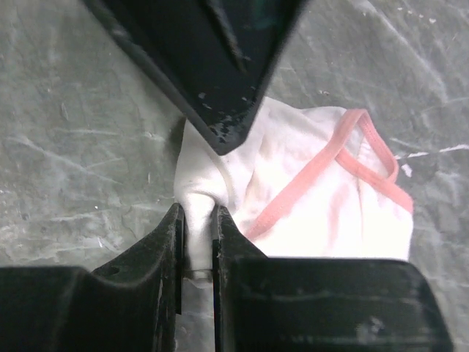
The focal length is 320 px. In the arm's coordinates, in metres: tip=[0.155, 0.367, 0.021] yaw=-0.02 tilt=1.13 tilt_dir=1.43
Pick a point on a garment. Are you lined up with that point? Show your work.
Garment: pixel (316, 202)
Where the gripper would land if lowered vertically: (203, 214)
Gap right in the image ≈ 0.063 m
Gap up in the image ≈ 0.009 m
Image right, in the arm's axes = (cos(yaw), sin(yaw)) = (cos(-0.02), sin(-0.02)) = (1.000, -0.020)
Image up, in the arm's axes = (-sin(yaw), cos(yaw)) = (0.020, 1.000)
Move = gap right × image right + gap up × image up = 0.063 × (1.000, -0.020) + 0.009 × (0.020, 1.000) = (0.063, 0.008) m
Target = tip + move = (0.155, 0.367) + (0.063, 0.008) = (0.218, 0.375) m
Length of the move = √(0.063² + 0.008²) = 0.064 m
Lined up (within 0.02 m)? 0.064 ≥ 0.02, so no
